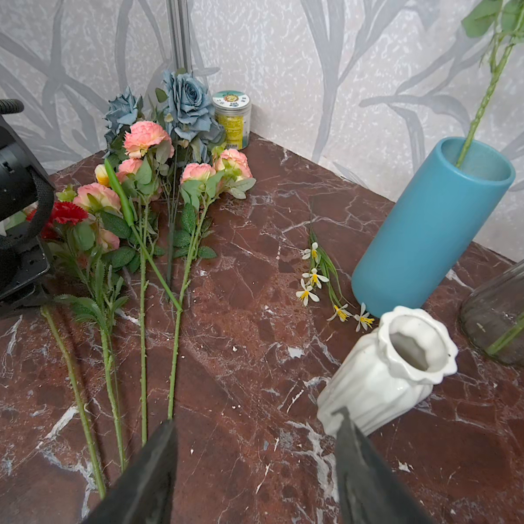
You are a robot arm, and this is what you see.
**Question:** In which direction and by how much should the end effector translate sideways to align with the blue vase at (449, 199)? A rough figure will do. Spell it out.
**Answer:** Right: eighteen centimetres.

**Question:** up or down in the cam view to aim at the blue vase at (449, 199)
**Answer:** Up.

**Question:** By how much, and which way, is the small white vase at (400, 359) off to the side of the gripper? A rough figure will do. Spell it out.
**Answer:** Right: nine centimetres.

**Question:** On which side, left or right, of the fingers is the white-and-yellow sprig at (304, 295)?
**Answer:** Right.

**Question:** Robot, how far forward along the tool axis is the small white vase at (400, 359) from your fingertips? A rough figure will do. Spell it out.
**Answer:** Eight centimetres.

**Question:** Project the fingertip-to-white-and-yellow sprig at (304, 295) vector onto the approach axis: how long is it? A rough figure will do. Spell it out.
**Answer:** Thirty centimetres.

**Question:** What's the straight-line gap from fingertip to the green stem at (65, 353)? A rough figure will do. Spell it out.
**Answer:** Thirty-five centimetres.

